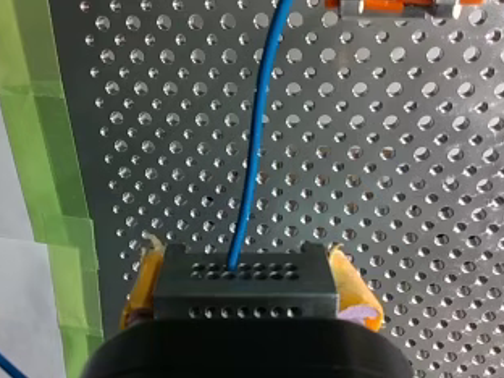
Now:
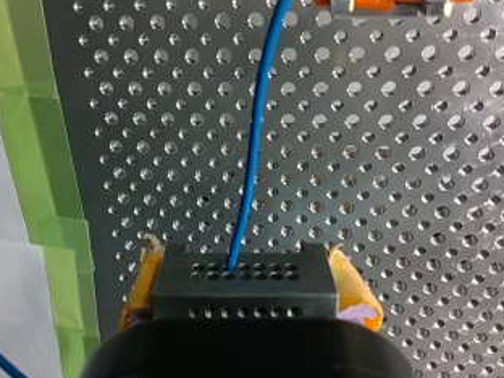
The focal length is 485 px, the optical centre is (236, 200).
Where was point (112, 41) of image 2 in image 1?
[118, 41]
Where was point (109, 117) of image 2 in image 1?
[114, 116]
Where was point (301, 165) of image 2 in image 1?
[305, 165]
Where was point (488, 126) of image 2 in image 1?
[493, 128]
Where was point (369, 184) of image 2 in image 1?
[373, 185]
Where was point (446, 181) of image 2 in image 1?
[450, 182]
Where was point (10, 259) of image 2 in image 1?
[15, 257]
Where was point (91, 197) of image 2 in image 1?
[96, 197]
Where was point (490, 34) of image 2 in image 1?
[495, 36]
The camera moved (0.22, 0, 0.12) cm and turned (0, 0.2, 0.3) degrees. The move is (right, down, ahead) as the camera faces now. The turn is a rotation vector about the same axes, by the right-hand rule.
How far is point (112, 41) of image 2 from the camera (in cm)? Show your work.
Same point in image 1: (118, 41)
Lens distortion: small
With the camera's turn undone = (118, 41) rotated by (0, -0.2, -0.3) degrees = (115, 41)
Parallax in x = 115 − 112 = 3 px, too small to triangulate
Estimated depth ≈ 30.7 cm
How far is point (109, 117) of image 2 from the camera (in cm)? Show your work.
Same point in image 1: (114, 116)
Lens distortion: small
With the camera's turn undone = (114, 116) rotated by (0, -0.2, -0.3) degrees = (112, 117)
Parallax in x = 112 − 109 = 3 px, too small to triangulate
Estimated depth ≈ 33.0 cm
